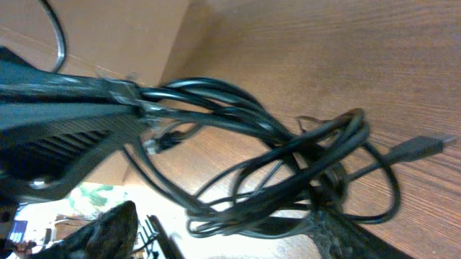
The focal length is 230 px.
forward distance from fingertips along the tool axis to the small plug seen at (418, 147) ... 0.130 m.
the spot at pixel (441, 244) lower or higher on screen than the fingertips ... Lower.
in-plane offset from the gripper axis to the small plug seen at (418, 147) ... Right: 0.186 m, then down: 0.040 m.
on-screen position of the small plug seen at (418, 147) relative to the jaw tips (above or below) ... Above.
